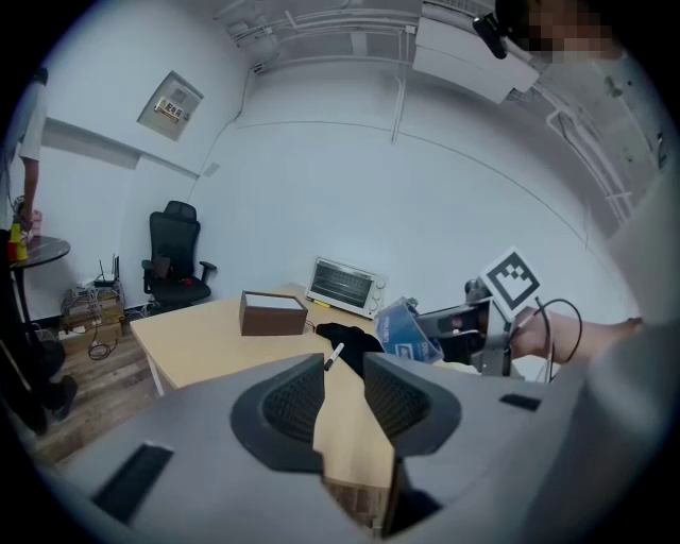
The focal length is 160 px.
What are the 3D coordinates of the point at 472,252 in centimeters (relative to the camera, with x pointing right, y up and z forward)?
(94.3, 14.1, 96.5)

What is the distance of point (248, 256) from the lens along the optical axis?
1.257 m

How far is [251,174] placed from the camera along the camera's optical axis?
122.6cm

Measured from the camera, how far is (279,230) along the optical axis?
1196 millimetres

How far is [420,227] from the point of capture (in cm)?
102.3

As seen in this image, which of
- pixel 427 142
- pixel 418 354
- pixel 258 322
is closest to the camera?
pixel 418 354

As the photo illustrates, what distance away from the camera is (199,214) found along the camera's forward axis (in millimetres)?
1352

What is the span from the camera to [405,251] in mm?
1049

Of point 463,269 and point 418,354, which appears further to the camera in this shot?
point 463,269

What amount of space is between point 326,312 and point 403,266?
611mm

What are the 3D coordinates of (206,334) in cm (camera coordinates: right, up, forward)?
(-37.2, -17.2, 34.9)

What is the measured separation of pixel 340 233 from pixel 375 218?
0.267 m

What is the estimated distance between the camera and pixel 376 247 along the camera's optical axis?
42.55 inches

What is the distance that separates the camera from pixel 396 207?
3.417ft

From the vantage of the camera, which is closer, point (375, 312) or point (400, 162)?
point (375, 312)

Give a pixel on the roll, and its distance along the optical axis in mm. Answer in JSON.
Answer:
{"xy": [407, 333], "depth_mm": 133}

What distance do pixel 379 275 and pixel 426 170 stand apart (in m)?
0.897

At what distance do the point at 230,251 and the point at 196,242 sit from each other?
53.8cm
